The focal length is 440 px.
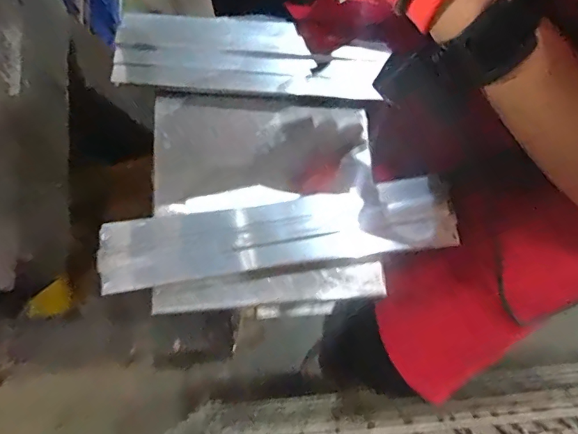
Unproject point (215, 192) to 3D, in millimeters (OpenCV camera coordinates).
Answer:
(-75, -25, 463)

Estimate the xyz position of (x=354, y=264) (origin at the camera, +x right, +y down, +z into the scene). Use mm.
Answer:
(63, 46, 423)

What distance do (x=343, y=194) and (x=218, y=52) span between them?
0.20 meters

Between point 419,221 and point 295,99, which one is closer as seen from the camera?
point 419,221

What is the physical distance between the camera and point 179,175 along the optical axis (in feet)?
1.55

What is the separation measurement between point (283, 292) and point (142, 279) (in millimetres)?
130

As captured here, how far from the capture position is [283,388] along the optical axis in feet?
2.79

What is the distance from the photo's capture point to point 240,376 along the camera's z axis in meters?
0.87

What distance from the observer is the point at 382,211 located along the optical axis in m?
0.42

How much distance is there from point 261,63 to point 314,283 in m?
0.24

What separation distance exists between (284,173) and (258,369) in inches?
21.50

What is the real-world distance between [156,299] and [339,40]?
32.2cm

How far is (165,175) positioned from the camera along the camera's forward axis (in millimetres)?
473

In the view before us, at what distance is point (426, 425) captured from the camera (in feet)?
1.51

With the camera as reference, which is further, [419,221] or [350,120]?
[350,120]

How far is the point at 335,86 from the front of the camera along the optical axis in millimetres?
469

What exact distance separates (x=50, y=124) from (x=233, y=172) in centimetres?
18.4

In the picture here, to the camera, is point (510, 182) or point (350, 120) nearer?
point (510, 182)

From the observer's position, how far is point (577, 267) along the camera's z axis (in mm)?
372

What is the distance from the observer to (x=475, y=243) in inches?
16.05

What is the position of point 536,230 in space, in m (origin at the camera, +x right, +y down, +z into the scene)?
(0.231, 0.013, 0.396)
